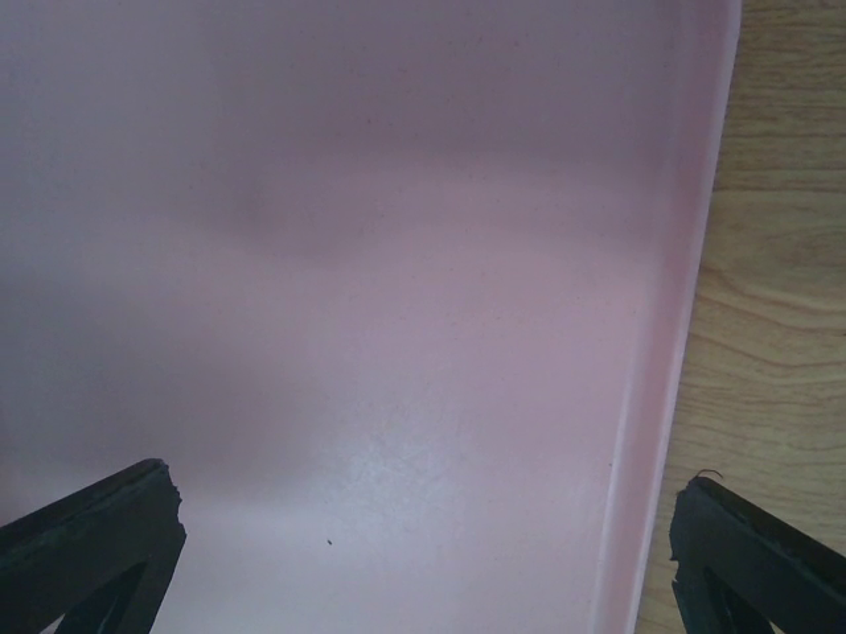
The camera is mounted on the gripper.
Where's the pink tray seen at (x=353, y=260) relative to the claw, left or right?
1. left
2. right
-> 1. left
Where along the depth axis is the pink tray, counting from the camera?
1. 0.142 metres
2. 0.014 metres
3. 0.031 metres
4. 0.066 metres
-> 1. 0.142 metres
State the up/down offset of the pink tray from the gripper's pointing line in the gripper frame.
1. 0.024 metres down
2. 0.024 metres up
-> 2. 0.024 metres up
